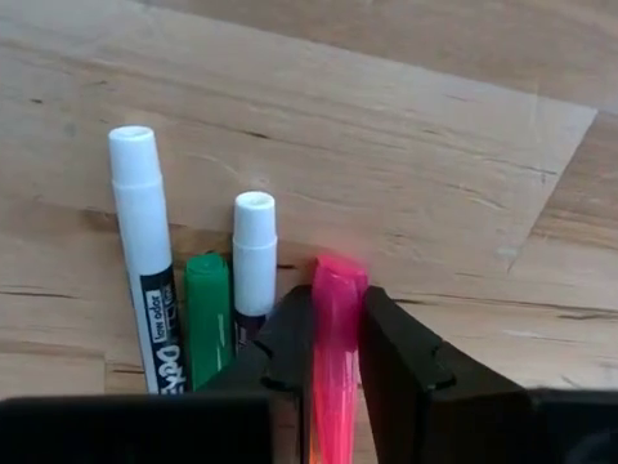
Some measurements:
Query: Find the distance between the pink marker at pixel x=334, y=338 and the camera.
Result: Roughly 0.103 m.
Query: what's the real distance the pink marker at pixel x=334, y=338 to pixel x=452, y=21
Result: Looks like 0.073 m.
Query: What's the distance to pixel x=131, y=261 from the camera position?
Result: Depth: 0.088 m.
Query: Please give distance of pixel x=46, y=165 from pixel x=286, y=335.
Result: I get 0.058 m.
